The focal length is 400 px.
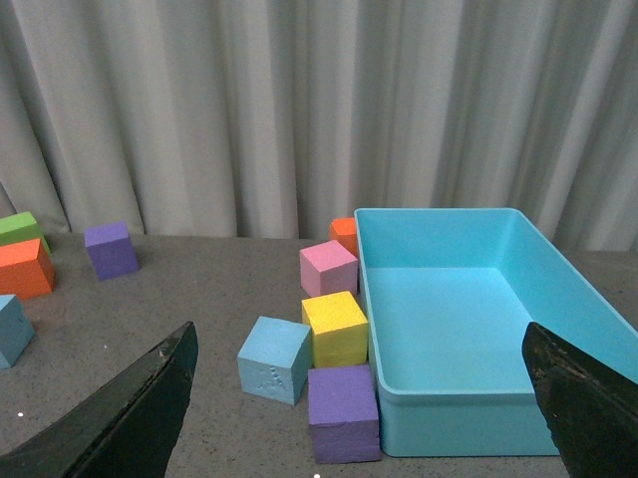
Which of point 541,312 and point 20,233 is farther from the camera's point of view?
point 20,233

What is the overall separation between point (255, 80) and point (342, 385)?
1.466 feet

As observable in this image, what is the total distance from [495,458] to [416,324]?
0.182 meters

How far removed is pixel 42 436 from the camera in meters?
0.063

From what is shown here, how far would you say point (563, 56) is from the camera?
0.583 m

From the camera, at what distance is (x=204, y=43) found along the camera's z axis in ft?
1.837

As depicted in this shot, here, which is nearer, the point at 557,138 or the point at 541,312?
the point at 541,312

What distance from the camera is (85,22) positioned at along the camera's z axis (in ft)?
1.790

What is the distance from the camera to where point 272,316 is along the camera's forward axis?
1.722 feet

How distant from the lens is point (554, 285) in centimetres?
46.8

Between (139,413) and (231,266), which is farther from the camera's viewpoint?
(231,266)

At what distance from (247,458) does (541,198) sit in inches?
24.25

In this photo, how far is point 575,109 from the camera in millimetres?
591

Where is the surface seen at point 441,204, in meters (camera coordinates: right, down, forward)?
(0.214, -0.069, 0.699)

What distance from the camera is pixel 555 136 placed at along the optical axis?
25.02 inches

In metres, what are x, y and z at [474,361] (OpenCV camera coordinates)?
(0.177, 0.135, 0.452)

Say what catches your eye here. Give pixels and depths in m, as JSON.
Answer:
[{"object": "blue bin", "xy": [558, 289], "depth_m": 0.459}]

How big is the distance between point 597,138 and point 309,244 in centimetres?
49.5
